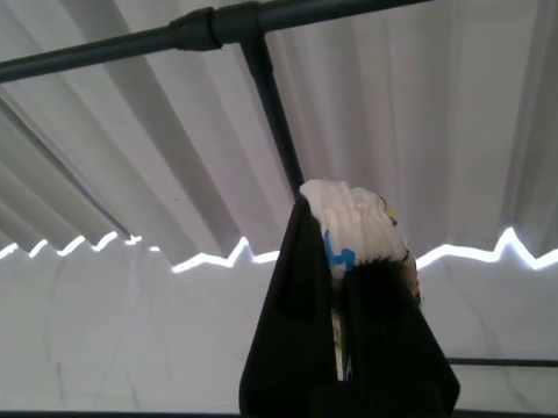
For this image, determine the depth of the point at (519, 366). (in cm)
about 105.8 cm
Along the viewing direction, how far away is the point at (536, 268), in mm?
about 1203 mm
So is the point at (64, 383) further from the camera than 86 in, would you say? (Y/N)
N
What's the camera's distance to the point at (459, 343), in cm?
about 114.3 cm
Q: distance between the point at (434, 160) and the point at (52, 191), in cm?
about 144.0 cm
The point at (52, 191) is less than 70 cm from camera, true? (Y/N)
N
